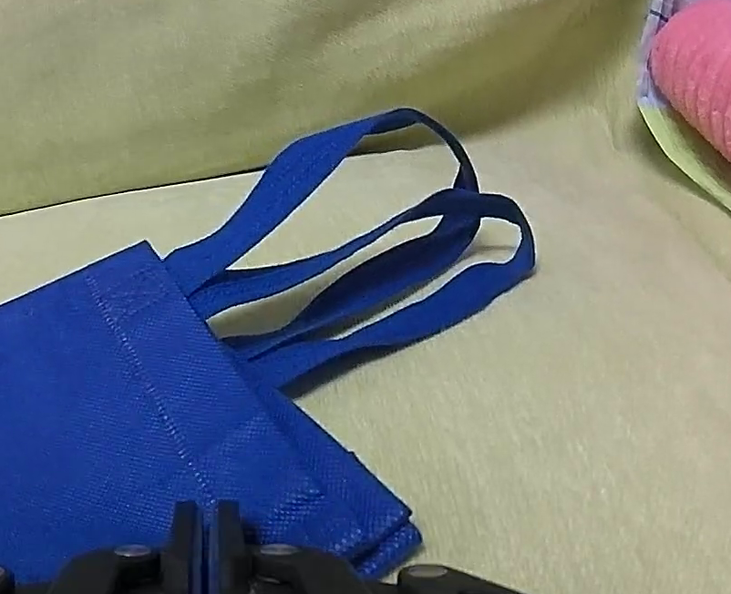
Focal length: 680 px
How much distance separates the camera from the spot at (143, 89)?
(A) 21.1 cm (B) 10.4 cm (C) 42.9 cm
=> (C) 42.9 cm
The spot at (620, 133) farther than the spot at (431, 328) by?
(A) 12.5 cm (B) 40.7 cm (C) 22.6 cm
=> (C) 22.6 cm
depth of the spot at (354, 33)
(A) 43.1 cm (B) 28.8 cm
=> (A) 43.1 cm
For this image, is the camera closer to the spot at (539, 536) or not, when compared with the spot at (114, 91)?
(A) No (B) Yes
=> (B) Yes
